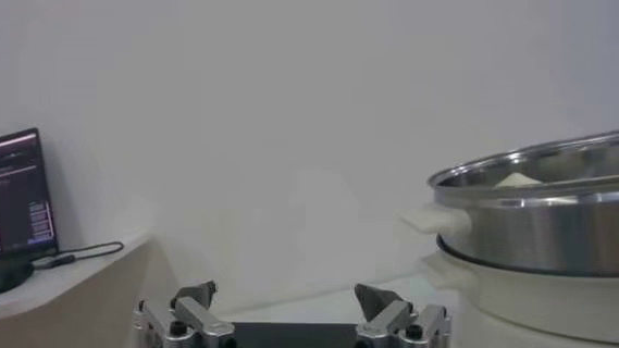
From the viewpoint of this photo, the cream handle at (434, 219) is thirty-six centimetres away.
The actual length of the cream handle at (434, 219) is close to seven centimetres.
